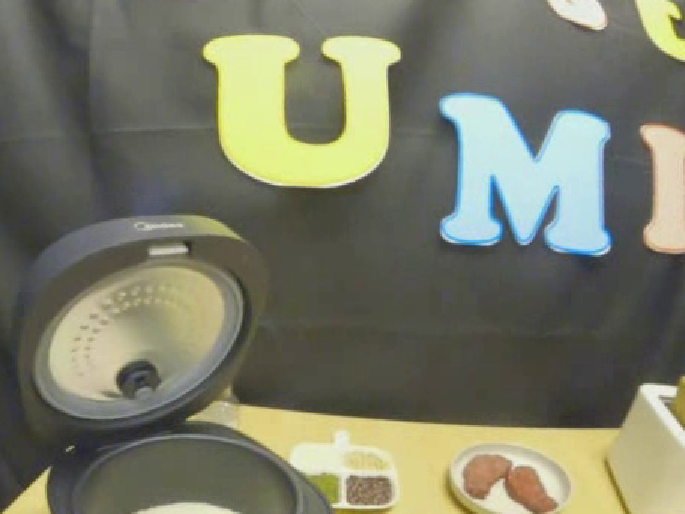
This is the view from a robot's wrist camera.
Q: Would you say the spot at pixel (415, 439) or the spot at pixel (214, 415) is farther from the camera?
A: The spot at pixel (415, 439)
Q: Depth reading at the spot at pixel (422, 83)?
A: Approx. 86.8 cm
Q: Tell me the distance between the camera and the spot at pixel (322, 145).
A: Approx. 85.8 cm
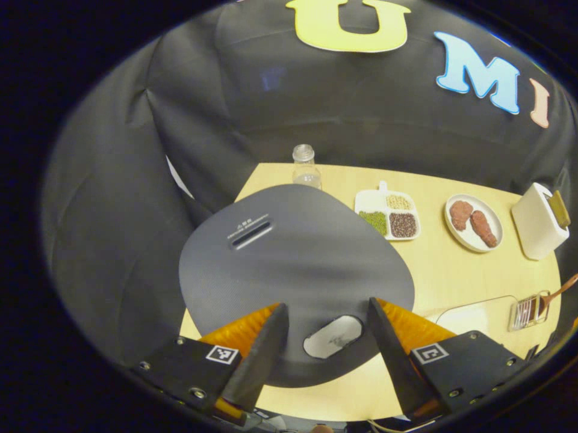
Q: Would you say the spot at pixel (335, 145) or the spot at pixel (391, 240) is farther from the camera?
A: The spot at pixel (335, 145)
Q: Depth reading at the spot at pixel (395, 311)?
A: Approx. 11.0 cm
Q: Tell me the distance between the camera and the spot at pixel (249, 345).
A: Approx. 8.6 cm
